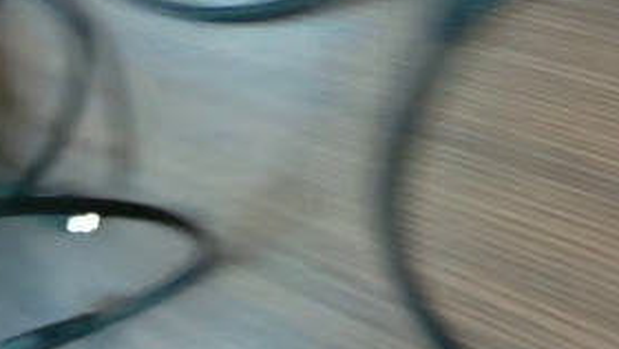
Which is closer: the spot at pixel x=21, y=272, the spot at pixel x=166, y=7?
the spot at pixel x=166, y=7

Could you tell me how far apart the spot at pixel x=21, y=272 and the spot at pixel x=131, y=87 really are? Give it in cm.
10.6 centimetres

the spot at pixel x=147, y=104 further than 50 centimetres from cam
Answer yes or no.
no

